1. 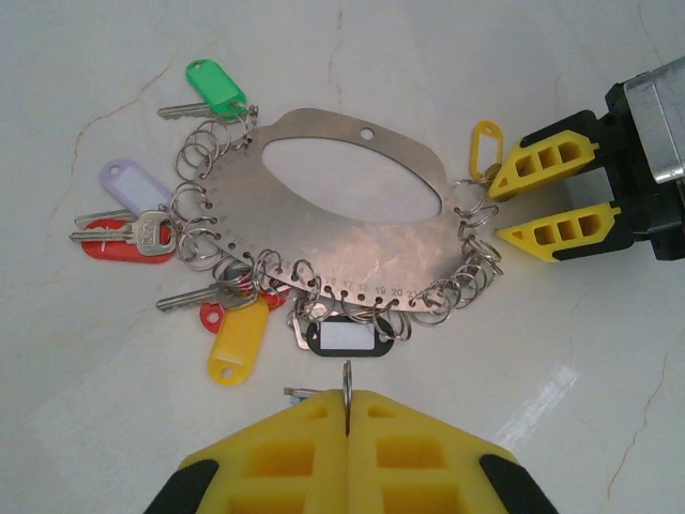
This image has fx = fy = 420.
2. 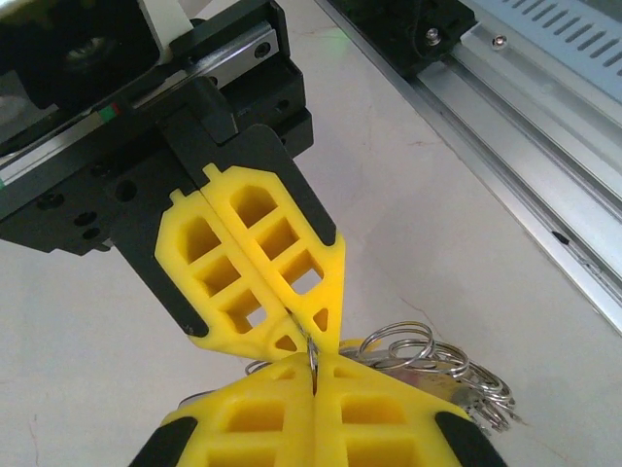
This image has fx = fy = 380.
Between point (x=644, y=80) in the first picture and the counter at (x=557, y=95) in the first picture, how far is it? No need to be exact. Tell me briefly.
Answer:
Roughly 12 cm.
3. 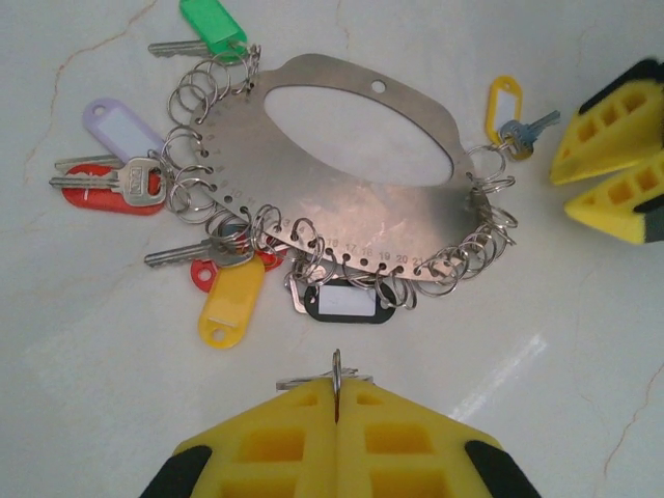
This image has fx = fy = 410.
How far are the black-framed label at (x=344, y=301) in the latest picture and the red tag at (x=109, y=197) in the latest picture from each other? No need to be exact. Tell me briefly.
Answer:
About 13 cm, straight-line.
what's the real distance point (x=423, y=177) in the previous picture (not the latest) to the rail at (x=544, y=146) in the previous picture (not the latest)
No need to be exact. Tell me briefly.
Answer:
It comes to 8 cm.
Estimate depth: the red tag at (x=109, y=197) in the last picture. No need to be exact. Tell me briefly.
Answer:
The red tag at (x=109, y=197) in the last picture sits about 20 cm away.
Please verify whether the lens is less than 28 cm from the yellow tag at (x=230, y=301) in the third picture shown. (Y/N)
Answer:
Y
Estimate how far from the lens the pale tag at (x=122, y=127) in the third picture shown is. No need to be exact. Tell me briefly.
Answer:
About 21 cm.
